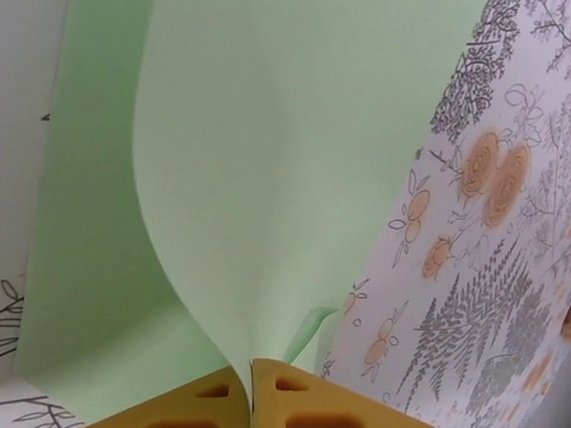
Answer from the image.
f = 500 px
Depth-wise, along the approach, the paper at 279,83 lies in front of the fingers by 1.5 inches.
